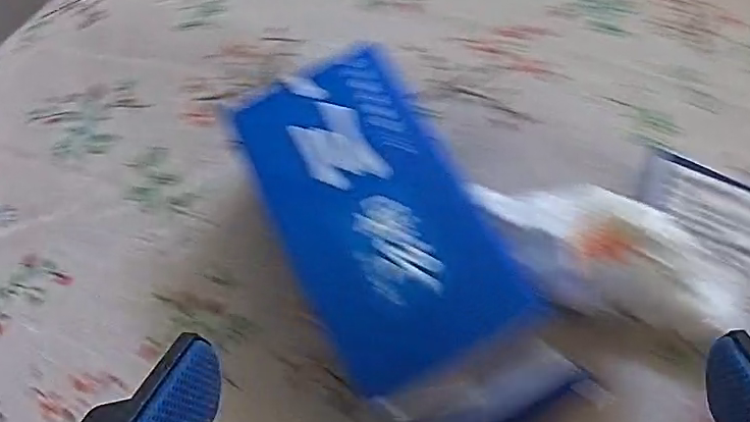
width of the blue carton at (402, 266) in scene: 5.3 cm.
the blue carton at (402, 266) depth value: 16.7 cm.
